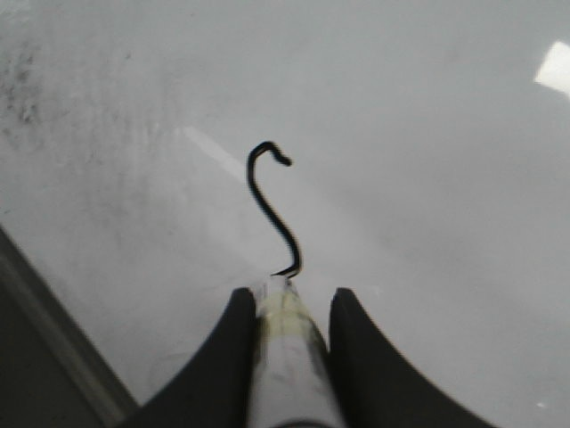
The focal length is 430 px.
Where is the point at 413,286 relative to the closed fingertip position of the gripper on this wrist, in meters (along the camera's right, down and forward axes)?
(0.046, -0.001, 0.048)

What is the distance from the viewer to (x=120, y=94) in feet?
0.75

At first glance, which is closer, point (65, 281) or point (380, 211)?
point (380, 211)

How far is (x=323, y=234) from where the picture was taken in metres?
0.18

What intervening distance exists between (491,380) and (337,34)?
0.15 metres

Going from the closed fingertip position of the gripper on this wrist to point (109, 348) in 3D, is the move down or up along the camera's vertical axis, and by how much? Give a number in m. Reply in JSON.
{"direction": "down", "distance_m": 0.037}

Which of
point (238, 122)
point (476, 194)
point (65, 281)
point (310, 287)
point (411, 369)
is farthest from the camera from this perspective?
point (65, 281)

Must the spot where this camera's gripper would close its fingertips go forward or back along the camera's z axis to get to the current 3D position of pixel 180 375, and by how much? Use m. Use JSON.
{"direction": "back", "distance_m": 0.040}

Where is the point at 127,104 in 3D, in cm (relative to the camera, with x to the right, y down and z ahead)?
(-8.2, -5.1, 22.5)

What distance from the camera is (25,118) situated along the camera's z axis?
25.0 centimetres

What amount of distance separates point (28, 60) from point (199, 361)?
0.810ft

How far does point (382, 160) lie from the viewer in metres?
0.17

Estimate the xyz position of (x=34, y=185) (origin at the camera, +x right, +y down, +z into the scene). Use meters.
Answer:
(-0.140, -0.011, 0.242)

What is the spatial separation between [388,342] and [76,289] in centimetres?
18.7

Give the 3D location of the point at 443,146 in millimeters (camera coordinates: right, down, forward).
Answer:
(59, -22, 166)

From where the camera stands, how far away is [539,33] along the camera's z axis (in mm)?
157

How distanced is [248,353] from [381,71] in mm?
129

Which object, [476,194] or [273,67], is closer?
[476,194]

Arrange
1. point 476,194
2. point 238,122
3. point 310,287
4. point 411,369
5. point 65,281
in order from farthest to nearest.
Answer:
point 65,281, point 238,122, point 310,287, point 476,194, point 411,369

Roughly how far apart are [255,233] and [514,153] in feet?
0.35

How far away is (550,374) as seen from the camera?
0.15 meters

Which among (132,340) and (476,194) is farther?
(132,340)

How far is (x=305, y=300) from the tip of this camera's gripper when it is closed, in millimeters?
63

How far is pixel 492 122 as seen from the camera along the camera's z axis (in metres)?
0.16

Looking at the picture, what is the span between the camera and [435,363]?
0.524 feet

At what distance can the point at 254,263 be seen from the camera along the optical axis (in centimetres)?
19.1

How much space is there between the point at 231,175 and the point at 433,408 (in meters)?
0.15
